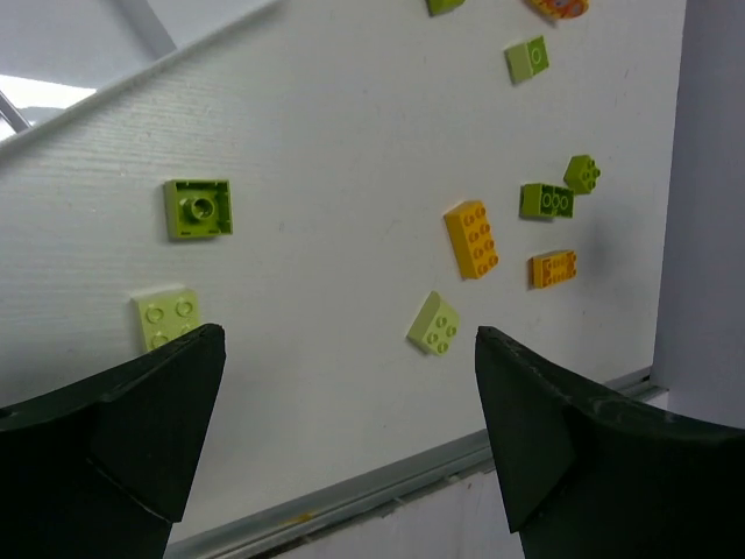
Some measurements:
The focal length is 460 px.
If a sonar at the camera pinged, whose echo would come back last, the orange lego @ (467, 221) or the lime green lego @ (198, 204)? the orange lego
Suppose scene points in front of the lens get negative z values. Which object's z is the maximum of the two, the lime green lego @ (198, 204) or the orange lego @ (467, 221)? the lime green lego
